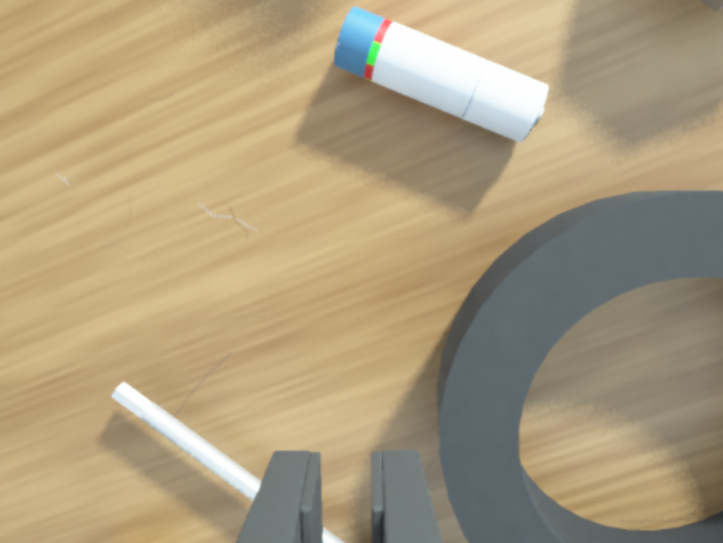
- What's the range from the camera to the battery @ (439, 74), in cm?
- 12.6 centimeters.
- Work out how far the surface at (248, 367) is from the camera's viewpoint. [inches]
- 6.2 inches.
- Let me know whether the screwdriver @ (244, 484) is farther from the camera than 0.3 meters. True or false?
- False.
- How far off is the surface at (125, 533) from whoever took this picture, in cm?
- 17.0 centimeters.
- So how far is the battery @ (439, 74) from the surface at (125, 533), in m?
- 0.161 meters.
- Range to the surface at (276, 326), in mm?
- 155 millimeters.
